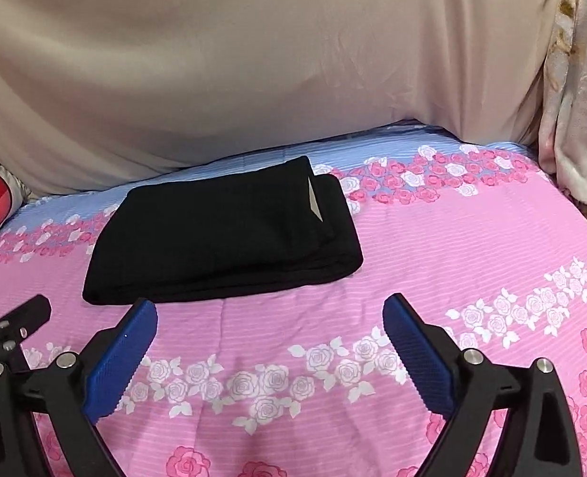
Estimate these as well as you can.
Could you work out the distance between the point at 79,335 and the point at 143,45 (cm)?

38.5 cm

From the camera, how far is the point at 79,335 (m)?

0.258 m

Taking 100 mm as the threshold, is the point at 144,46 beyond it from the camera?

yes

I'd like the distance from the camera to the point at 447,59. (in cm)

35.7 cm

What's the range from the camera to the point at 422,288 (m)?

0.270 m

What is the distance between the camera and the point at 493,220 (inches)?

12.8 in

